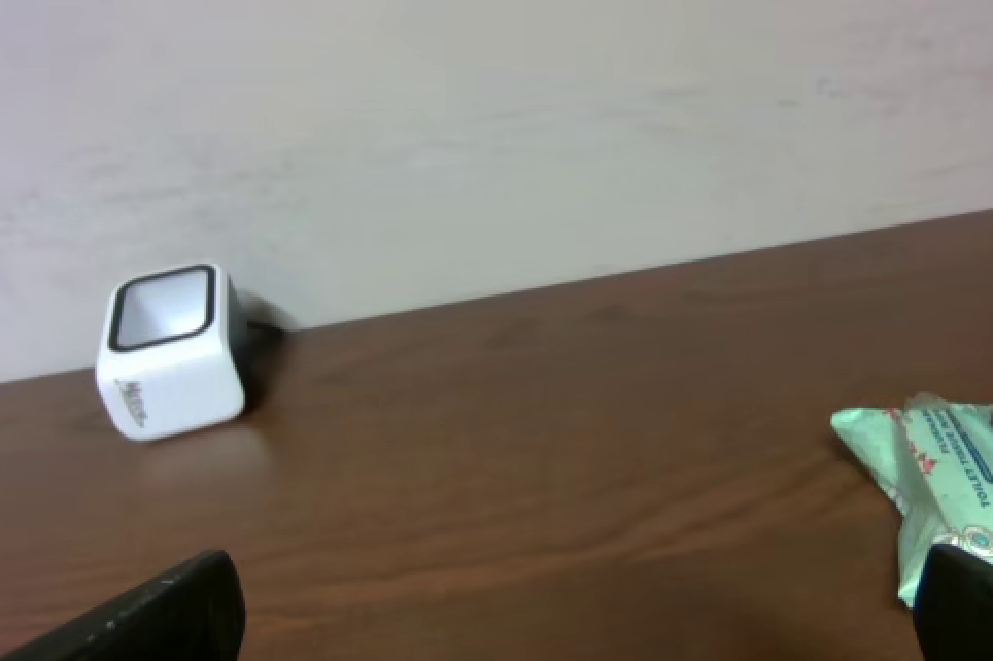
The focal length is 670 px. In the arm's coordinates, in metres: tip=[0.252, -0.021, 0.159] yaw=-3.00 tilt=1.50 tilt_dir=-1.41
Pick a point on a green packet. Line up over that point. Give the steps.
Green packet: at (944, 466)
Going straight down, the gripper lands: below the image
Offset right in the image ≈ 0.146 m
Offset up in the image ≈ 0.174 m
Image right, in the arm's axes = (cos(yaw), sin(yaw)) = (cos(-3.00), sin(-3.00)) = (-0.990, -0.141)
Image up, in the arm's axes = (-sin(yaw), cos(yaw)) = (0.141, -0.990)
Move = offset right · image right + offset up · image up = 0.146 · (-0.990, -0.141) + 0.174 · (0.141, -0.990) = (-0.120, -0.193) m
Target = tip + move = (0.252, -0.021) + (-0.120, -0.193) = (0.132, -0.214) m
Distance to move = √((-0.120)² + (-0.193)²) = 0.227 m
Lined up before moving (within 0.02 m)? 0.227 ≥ 0.02, so no
